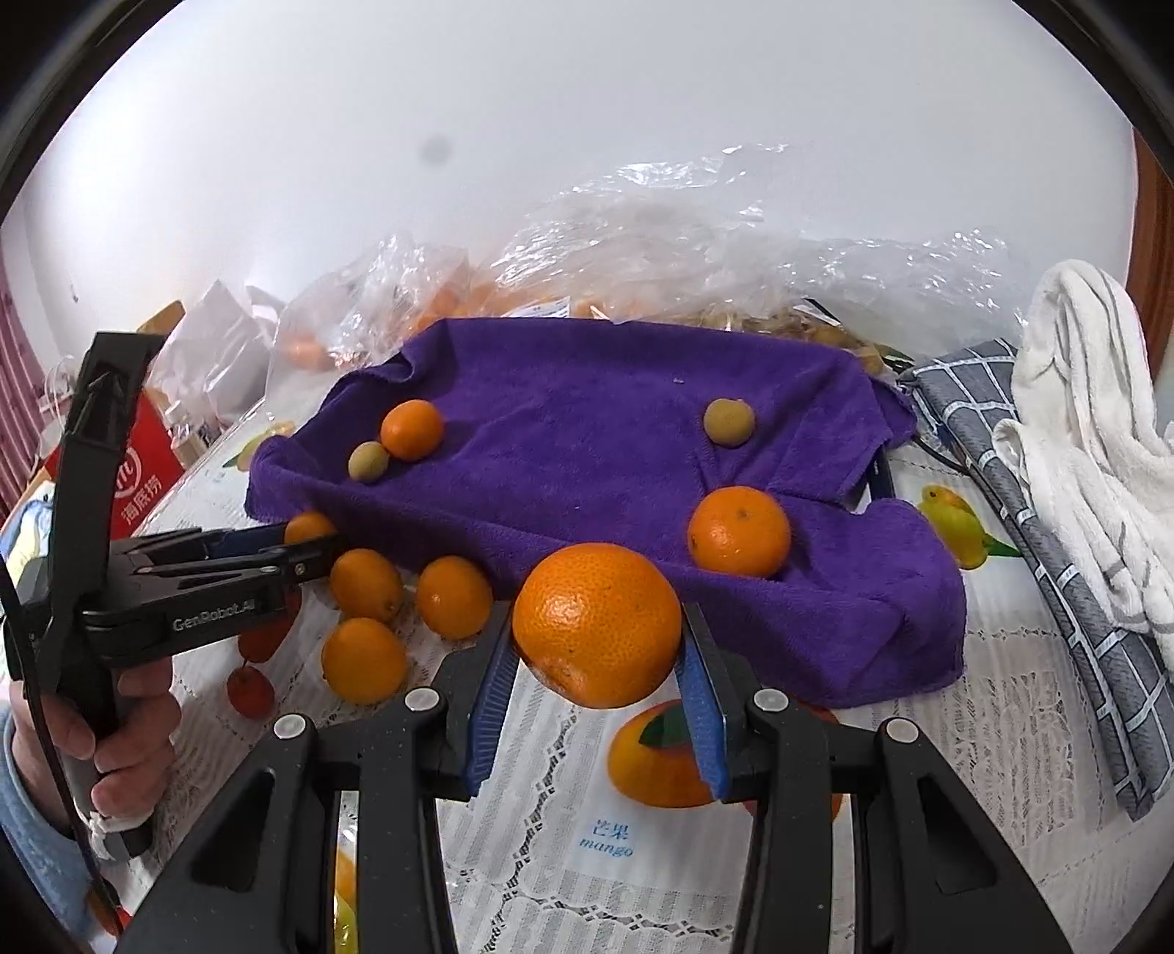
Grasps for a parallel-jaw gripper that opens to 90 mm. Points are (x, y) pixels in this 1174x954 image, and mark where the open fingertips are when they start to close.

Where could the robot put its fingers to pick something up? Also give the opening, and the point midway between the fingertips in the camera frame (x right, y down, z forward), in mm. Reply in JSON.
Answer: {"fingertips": [[349, 498], [446, 419]], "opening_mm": 81, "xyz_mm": [-118, -26, 254]}

